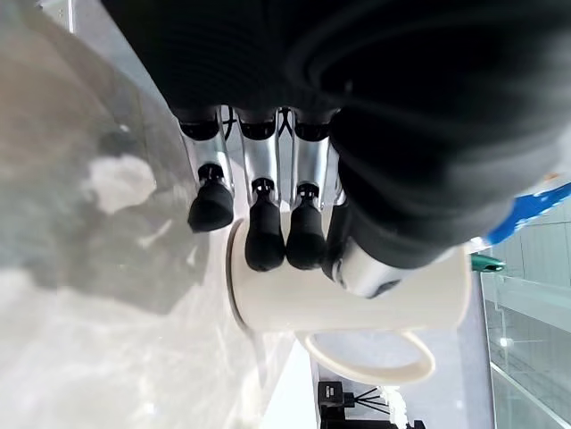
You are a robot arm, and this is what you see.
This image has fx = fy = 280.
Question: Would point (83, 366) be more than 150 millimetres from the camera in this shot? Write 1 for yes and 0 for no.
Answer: 0

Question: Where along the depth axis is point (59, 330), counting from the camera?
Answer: The z-distance from the camera to point (59, 330) is 96 millimetres.

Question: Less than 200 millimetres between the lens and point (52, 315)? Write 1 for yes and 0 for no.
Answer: 1

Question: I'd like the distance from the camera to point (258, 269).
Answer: The camera is separated from point (258, 269) by 127 millimetres.

